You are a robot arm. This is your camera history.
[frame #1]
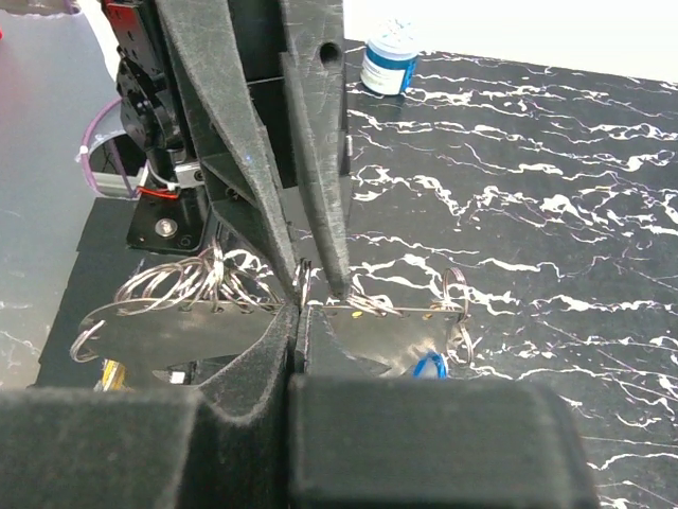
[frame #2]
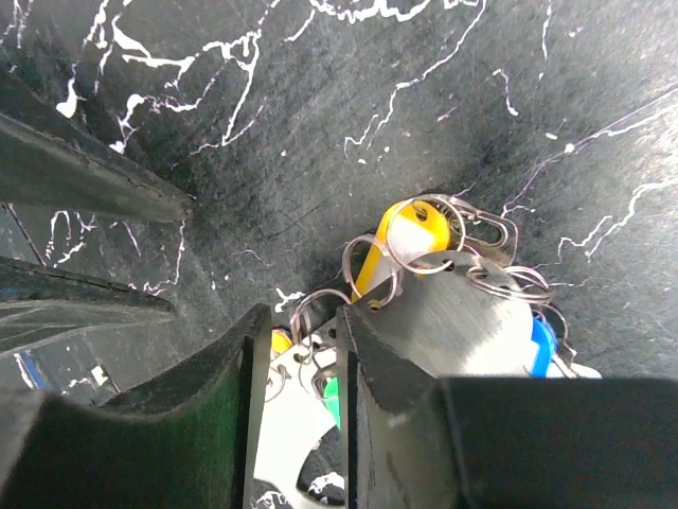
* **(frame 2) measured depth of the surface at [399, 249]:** 14.2 cm
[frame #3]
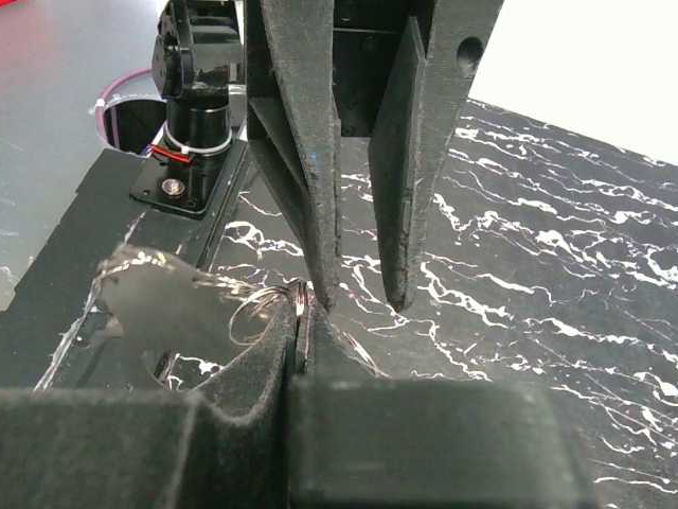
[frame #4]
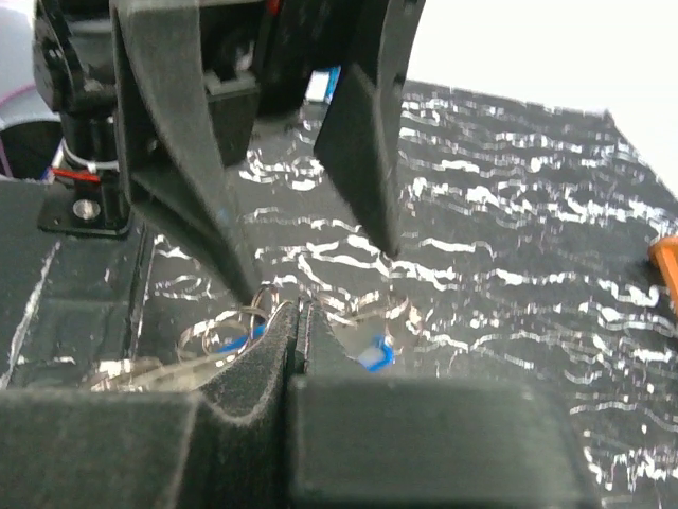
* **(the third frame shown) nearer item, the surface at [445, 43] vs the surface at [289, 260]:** the surface at [445, 43]
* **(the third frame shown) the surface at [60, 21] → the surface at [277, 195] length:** 55.1 cm
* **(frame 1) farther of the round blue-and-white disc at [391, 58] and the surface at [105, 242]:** the round blue-and-white disc at [391, 58]
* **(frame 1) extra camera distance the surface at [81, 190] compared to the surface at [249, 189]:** 28.8 cm
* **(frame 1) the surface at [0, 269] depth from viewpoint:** 39.6 cm
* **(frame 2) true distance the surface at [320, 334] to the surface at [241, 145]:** 7.4 cm
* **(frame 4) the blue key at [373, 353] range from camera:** 36.8 cm
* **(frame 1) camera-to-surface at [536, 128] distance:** 58.5 cm
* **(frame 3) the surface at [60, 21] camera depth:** 54.1 cm
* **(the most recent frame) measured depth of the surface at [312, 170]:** 50.0 cm
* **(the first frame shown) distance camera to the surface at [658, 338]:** 44.5 cm
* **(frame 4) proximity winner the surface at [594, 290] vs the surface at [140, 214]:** the surface at [140, 214]
